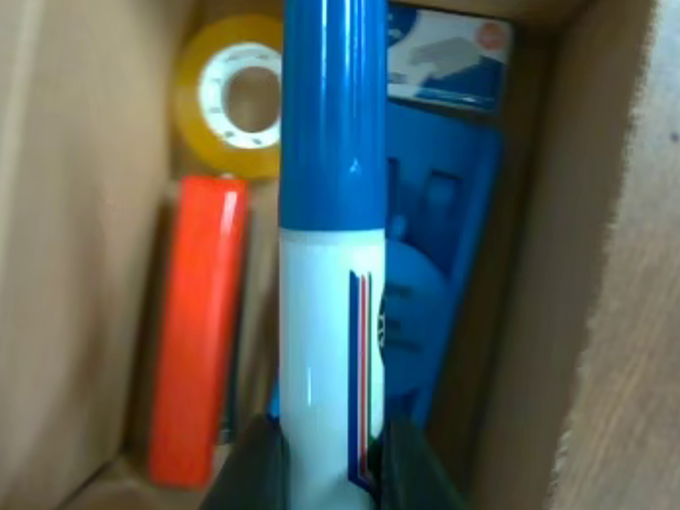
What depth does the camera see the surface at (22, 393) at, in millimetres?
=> 168 mm
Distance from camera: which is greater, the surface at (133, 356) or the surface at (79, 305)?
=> the surface at (133, 356)
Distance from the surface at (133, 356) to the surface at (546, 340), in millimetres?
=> 153 mm
